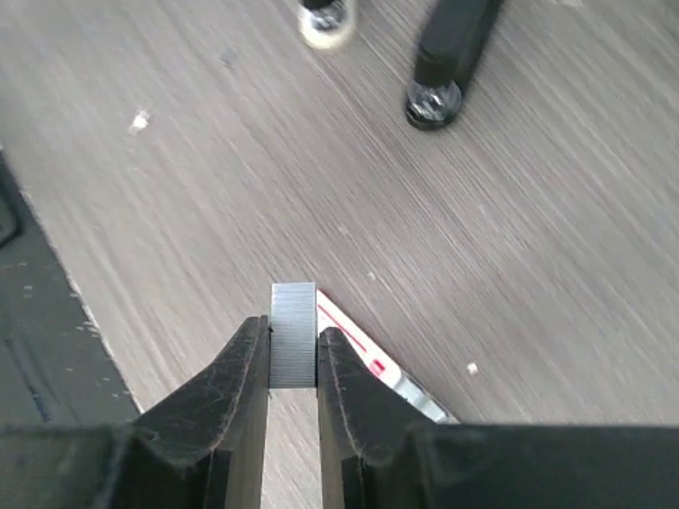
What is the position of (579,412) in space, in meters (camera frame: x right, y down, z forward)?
(0.135, 0.089, 0.321)

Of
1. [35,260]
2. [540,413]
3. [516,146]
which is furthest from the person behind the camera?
[35,260]

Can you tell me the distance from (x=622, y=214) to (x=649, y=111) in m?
0.066

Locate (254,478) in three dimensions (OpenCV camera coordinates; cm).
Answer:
(-1.5, 3.9, 9.5)

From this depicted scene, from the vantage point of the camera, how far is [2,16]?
42.4 centimetres

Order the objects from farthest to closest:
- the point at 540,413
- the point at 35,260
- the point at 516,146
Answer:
the point at 35,260 > the point at 516,146 > the point at 540,413

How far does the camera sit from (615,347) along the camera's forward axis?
32.5 centimetres

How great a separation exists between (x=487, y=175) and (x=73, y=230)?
0.280 meters

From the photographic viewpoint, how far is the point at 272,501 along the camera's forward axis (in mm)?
333

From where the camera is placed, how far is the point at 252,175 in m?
0.372

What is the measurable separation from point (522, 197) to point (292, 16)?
19.7 centimetres

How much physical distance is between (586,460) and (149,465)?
3.0 cm

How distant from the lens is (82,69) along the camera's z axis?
40.5 centimetres

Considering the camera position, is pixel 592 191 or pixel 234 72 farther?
pixel 234 72

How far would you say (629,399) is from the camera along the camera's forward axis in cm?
31.9

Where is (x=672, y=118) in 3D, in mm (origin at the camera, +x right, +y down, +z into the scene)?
(197, -80, 345)

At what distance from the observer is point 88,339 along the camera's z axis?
0.365 meters

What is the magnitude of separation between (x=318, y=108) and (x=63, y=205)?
0.193 meters

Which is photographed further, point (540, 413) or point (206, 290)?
point (206, 290)

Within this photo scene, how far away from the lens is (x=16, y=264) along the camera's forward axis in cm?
38.1

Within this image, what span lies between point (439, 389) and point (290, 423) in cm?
9.2

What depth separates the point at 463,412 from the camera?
0.329 metres
